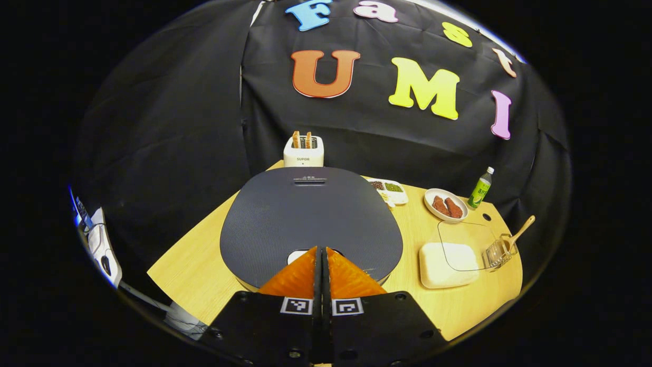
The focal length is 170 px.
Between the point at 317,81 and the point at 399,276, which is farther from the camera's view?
the point at 317,81

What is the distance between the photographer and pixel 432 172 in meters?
0.70

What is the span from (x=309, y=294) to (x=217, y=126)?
834 mm

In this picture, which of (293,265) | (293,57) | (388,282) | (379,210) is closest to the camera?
(293,265)

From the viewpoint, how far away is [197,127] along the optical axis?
53.8 cm

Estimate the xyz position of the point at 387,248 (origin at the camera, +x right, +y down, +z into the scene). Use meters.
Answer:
(0.061, 0.074, 0.147)

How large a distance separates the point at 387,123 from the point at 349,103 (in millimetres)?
191

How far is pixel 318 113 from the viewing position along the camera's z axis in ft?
2.25

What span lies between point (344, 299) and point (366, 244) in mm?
93

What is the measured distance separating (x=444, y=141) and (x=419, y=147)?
13.6 cm

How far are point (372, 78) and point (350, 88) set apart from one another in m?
0.11

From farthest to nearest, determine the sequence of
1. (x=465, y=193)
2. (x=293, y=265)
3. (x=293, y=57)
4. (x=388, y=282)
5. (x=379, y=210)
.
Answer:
1. (x=465, y=193)
2. (x=293, y=57)
3. (x=388, y=282)
4. (x=379, y=210)
5. (x=293, y=265)

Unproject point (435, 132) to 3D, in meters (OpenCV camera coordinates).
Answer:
(0.493, -0.259, 0.606)

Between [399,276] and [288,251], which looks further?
[399,276]

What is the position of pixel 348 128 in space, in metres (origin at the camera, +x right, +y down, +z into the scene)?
(0.100, -0.274, 0.698)

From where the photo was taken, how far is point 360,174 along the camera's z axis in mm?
803

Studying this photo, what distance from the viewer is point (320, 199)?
0.20 m

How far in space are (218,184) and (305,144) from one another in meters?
0.56

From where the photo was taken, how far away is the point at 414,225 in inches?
16.83

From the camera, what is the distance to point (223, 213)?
15.40 inches

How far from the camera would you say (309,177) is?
237 millimetres

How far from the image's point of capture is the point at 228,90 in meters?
0.58

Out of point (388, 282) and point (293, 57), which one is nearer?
point (388, 282)
